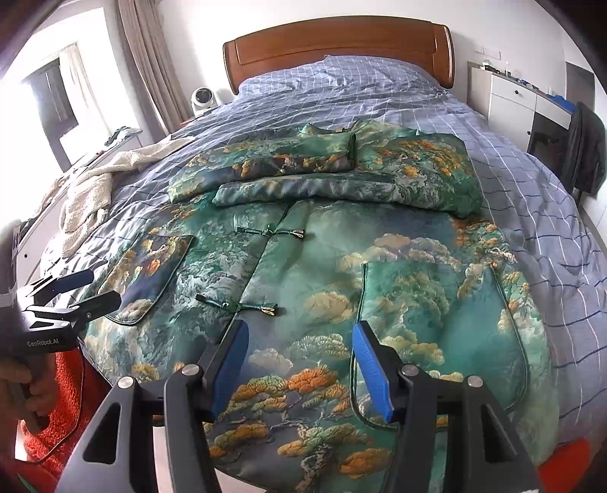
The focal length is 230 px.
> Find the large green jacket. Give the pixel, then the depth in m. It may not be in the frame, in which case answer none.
x=341, y=265, 0.203 m
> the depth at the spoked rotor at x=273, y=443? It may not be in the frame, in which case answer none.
none
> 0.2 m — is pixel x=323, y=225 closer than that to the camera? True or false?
False.
